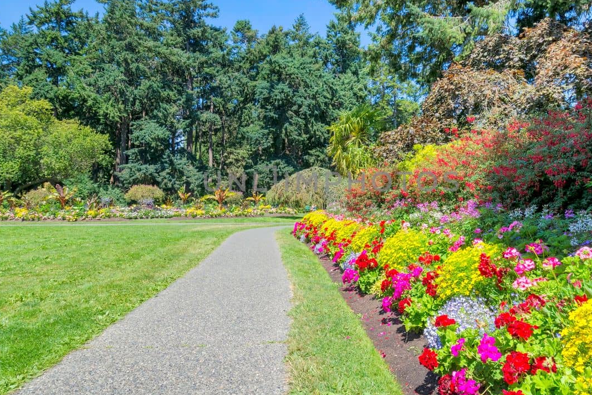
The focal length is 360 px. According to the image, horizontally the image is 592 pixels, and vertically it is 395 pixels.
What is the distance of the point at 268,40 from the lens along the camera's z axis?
1183 inches

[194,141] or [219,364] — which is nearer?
[219,364]

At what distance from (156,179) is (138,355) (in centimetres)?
2566

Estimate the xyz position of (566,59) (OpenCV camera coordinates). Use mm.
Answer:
(5833, -2979, 7160)

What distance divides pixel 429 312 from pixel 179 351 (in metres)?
2.22

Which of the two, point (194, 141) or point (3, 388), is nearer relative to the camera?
point (3, 388)

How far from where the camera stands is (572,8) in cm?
893

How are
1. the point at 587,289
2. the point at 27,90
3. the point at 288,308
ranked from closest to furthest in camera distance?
the point at 587,289, the point at 288,308, the point at 27,90

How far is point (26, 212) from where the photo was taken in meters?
17.1

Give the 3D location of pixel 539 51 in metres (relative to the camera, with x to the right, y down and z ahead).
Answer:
(6.39, -3.82, 8.75)

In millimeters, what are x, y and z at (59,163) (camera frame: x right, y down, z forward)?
(-13694, -2071, 22611)

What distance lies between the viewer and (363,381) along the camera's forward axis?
2763 mm

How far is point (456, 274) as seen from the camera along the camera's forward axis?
3.15 metres

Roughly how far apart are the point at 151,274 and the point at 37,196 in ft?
56.5

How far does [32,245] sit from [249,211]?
1318 centimetres

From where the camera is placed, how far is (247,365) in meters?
3.06

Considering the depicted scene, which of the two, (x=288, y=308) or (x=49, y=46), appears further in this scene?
(x=49, y=46)

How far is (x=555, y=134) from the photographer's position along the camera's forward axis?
184 inches

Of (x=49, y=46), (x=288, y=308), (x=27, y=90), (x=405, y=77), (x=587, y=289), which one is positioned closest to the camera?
(x=587, y=289)

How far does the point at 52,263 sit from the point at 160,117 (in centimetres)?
2212

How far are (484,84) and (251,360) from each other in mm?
8575

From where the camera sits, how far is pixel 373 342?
359 cm

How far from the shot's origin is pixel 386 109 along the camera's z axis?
841 inches
